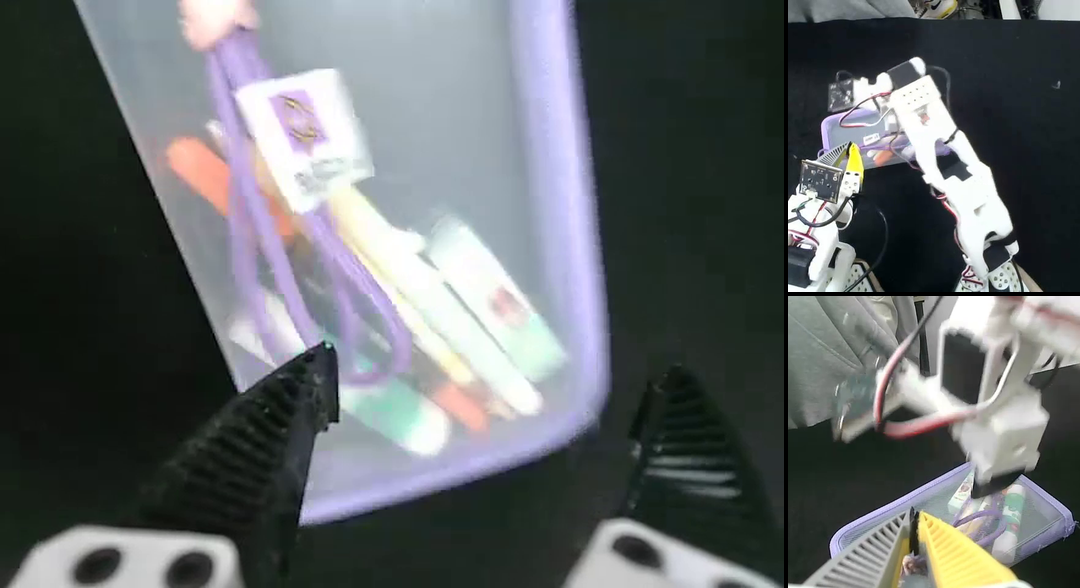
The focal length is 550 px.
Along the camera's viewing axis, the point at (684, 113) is 7.0 inches out.
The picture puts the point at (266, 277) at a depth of 7.1 inches.
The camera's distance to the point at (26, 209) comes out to 6.5 inches.
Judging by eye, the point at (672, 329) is 8.0 inches from the camera.
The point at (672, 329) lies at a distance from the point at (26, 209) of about 8.6 inches.
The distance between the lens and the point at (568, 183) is 7.0 inches.
